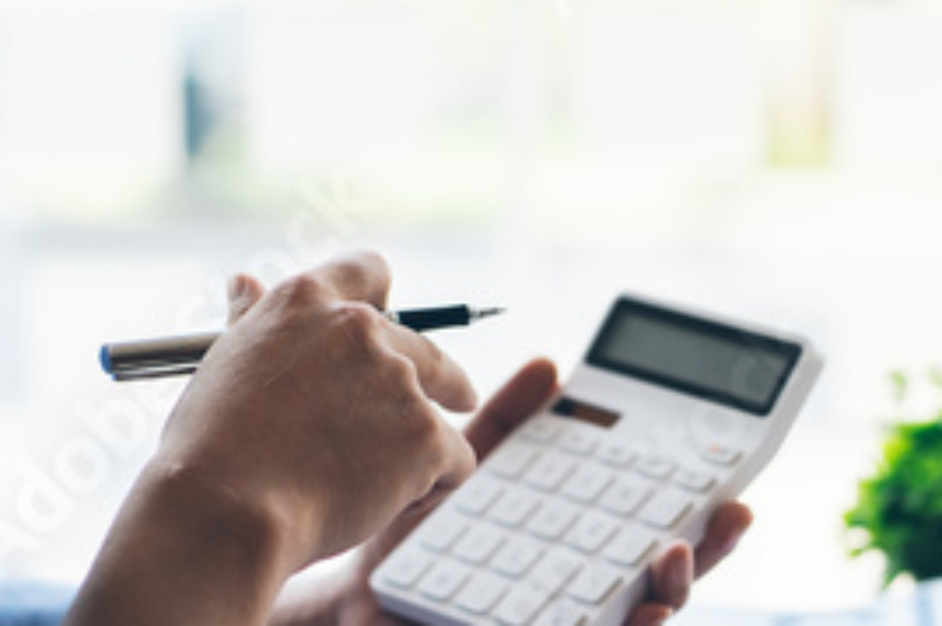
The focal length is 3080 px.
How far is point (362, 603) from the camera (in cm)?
111.2
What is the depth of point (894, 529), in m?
1.235
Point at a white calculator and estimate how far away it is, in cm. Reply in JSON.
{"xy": [600, 484], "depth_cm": 109.8}
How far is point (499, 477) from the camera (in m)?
1.121
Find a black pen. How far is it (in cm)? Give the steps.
Location: (201, 340)
Opposite edges: (103, 365), (502, 309)
Apparent size = √((502 - 103)² + (365 - 309)²) = 403 px
Physical size ≈ 13.3 cm
Depth = focal length × physical size / apparent size = 3080 × 13.3 / 403 = 101.6 cm
